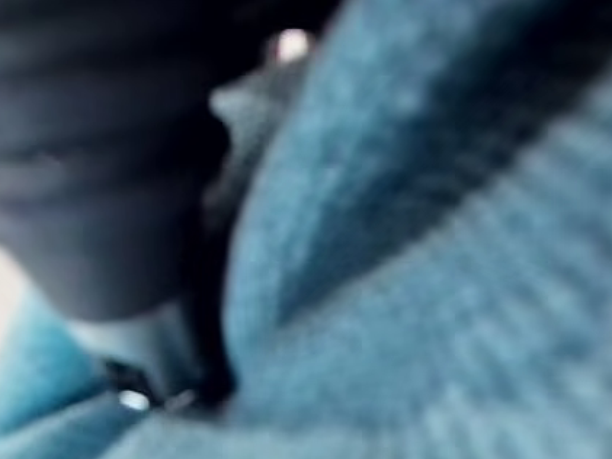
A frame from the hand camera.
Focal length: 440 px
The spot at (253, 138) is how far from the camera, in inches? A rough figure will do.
3
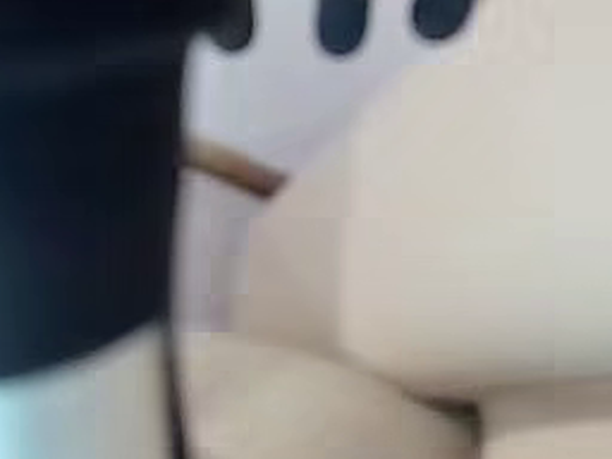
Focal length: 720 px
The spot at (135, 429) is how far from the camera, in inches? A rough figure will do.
3
